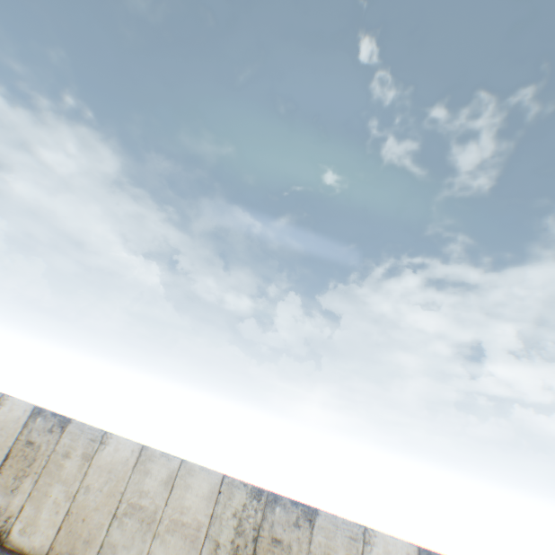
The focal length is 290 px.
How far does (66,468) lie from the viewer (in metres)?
7.81

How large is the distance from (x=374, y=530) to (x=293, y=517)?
77.1 inches

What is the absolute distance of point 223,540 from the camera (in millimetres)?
6883

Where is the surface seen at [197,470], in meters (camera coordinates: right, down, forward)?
(-2.14, 5.16, 7.59)

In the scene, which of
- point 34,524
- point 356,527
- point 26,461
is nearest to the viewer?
point 356,527

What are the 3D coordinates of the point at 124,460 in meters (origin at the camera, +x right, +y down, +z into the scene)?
(-4.19, 5.03, 7.81)

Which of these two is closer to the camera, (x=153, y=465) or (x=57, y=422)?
(x=153, y=465)

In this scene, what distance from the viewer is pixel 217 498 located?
7272mm

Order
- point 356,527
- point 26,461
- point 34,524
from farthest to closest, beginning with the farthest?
point 26,461, point 34,524, point 356,527

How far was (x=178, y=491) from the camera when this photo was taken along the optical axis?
7.40 m

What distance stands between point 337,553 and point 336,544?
0.16 meters

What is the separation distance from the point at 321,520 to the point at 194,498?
3.22 m

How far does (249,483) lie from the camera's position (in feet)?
24.4

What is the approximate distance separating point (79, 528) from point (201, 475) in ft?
10.5

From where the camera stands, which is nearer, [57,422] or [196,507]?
[196,507]

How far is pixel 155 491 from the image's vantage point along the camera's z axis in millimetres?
7430

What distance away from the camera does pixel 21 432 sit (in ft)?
27.3

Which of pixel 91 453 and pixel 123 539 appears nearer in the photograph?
pixel 123 539

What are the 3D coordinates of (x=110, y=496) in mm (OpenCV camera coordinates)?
(-4358, 5741, 7451)

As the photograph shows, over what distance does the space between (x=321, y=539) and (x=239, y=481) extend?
234 centimetres

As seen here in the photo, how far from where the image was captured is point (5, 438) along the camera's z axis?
27.1ft

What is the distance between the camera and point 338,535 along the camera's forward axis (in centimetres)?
678

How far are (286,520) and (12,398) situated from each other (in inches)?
348
